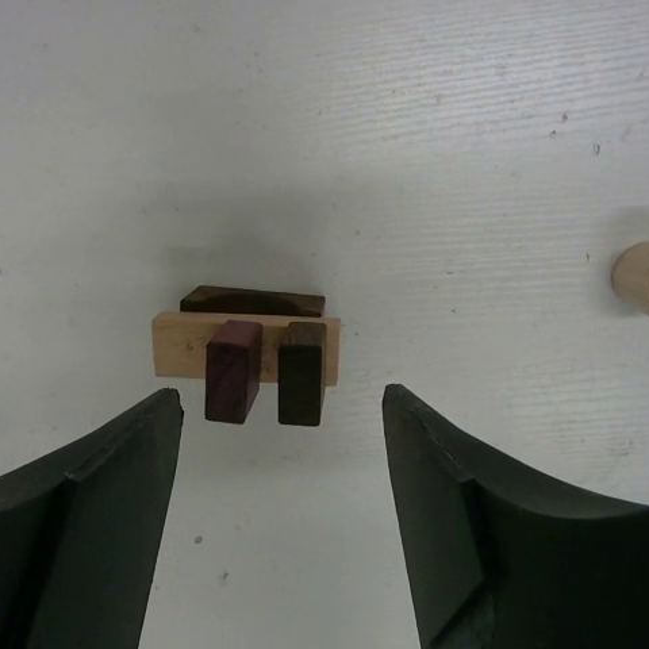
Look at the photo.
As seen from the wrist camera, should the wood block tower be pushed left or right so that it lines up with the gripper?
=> right
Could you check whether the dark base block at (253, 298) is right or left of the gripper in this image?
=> left
